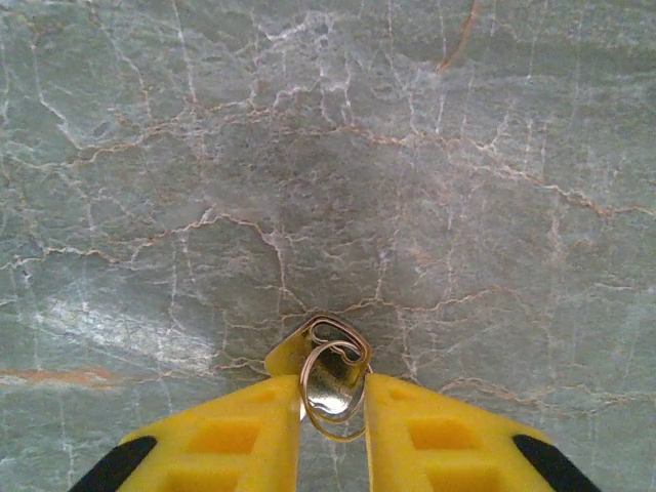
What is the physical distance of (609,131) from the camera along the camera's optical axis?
94 mm

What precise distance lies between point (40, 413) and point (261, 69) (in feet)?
0.326

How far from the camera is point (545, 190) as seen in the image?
96 mm

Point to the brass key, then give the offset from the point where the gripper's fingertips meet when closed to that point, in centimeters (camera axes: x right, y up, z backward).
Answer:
(330, 363), offset (-0.1, 0.5, -0.7)

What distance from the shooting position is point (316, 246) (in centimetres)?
9.5

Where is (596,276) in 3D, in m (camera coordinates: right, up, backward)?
(0.068, -0.009, -0.102)

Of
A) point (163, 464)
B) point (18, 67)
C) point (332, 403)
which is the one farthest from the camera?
point (332, 403)

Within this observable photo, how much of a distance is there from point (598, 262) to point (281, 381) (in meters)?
0.084

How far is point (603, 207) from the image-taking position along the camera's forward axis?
98 millimetres

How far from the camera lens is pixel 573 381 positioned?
10.8 centimetres

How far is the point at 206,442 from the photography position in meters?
0.070

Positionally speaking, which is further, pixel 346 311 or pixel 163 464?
pixel 346 311

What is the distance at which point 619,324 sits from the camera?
0.105 metres

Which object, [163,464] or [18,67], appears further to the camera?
[18,67]

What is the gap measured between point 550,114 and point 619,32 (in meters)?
0.023

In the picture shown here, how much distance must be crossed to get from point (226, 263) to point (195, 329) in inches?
0.72

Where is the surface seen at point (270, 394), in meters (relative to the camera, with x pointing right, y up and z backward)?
(-0.013, -0.031, -0.081)

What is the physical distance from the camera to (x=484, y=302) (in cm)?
10.1
